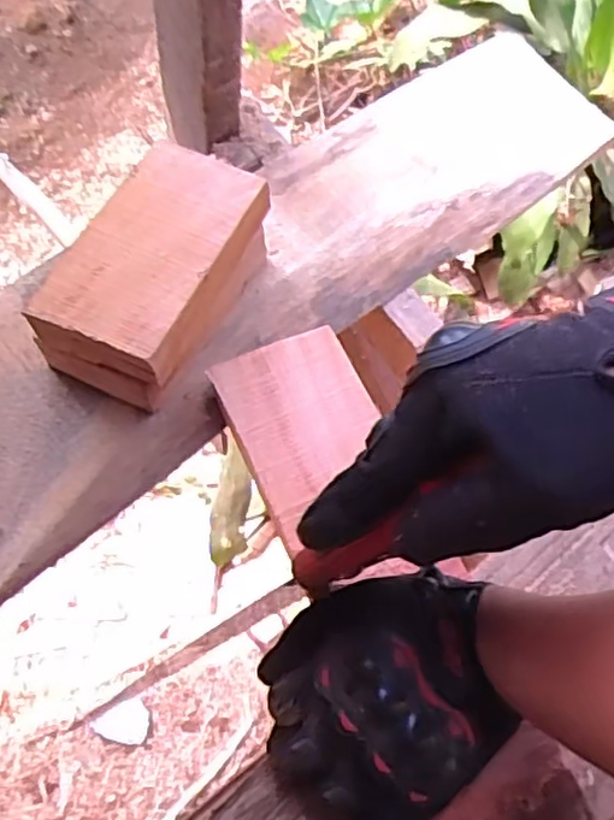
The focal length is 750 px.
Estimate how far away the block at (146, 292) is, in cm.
51.9
